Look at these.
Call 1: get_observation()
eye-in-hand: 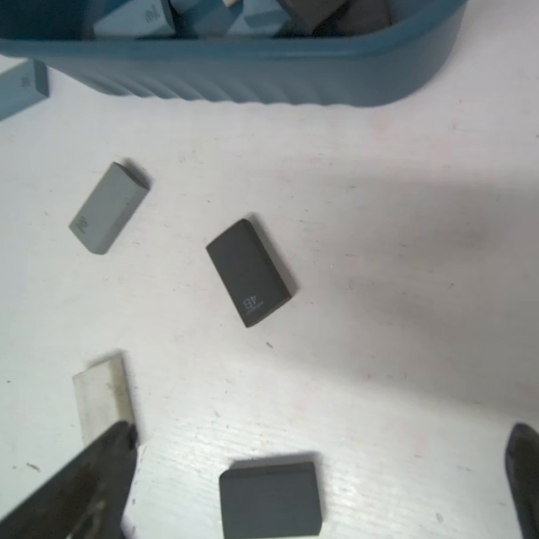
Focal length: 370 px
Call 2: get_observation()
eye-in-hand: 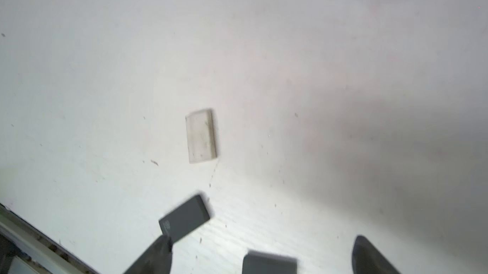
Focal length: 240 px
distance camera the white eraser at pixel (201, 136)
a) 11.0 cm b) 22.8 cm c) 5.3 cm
b
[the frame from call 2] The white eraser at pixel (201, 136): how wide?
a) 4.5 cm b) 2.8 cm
b
